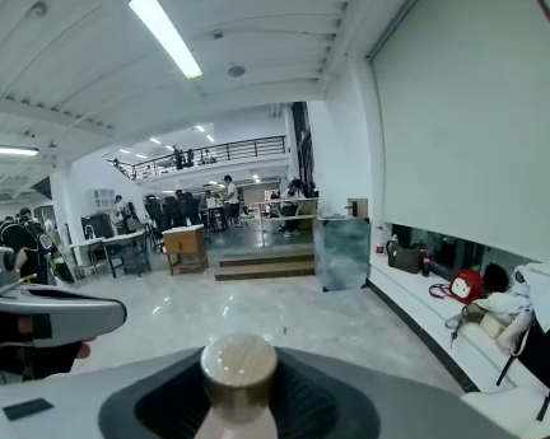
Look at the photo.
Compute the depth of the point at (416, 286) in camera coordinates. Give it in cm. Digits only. 127.0
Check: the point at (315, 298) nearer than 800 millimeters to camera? no
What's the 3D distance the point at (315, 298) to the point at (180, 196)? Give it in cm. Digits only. 295.0
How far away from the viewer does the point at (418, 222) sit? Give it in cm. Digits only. 148.0
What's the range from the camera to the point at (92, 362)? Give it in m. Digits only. 0.821
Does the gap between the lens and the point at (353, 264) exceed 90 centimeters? yes
